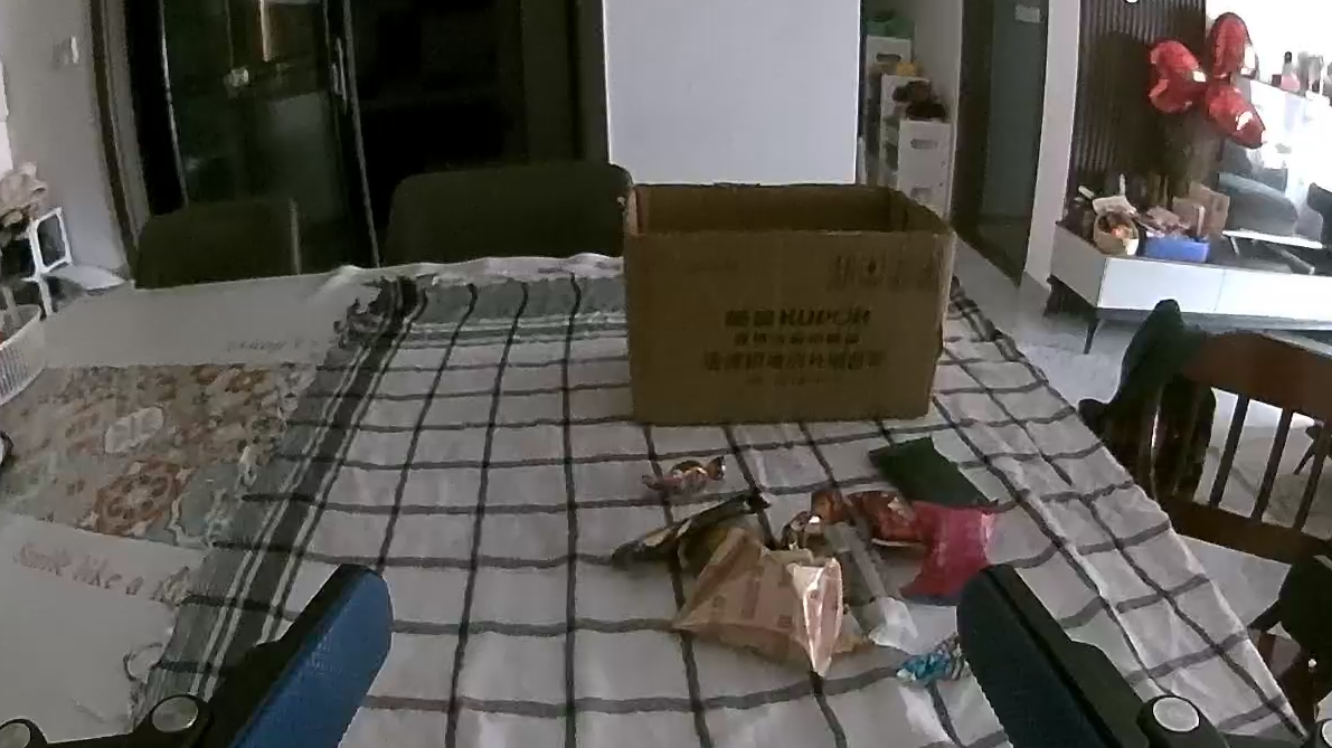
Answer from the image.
Not the length, the width: how wide is the cardboard box seen at 772,303?
A: 225 mm B: 151 mm
-> A
